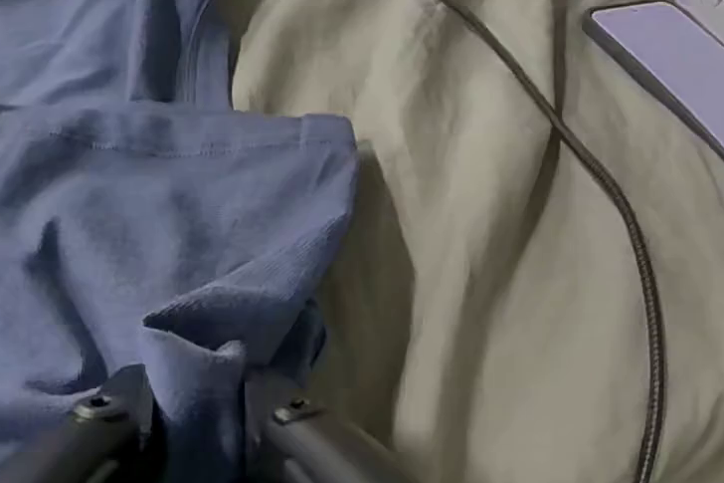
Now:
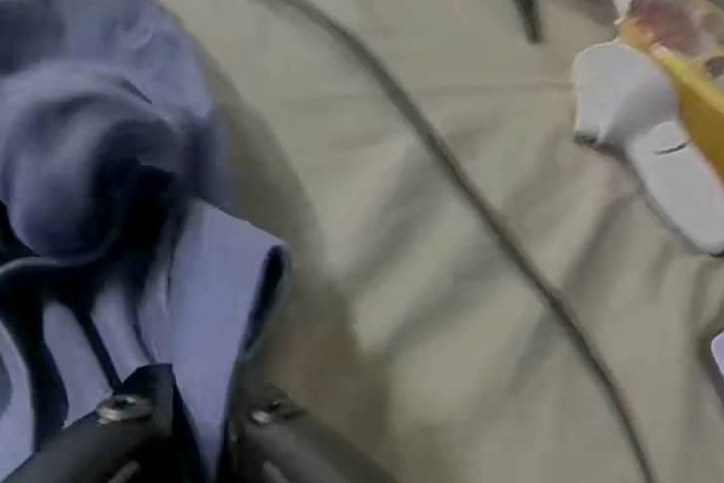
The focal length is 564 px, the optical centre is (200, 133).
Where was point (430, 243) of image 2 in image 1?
out of view
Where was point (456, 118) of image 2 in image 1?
out of view
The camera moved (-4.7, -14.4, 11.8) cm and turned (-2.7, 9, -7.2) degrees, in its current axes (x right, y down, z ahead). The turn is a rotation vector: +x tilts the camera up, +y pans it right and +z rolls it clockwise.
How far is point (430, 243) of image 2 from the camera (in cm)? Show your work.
Same point in image 1: out of view, so can't triangulate
Estimated depth ≈ 20.3 cm
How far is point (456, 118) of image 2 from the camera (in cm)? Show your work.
Same point in image 1: out of view, so can't triangulate
Estimated depth ≈ 26.0 cm
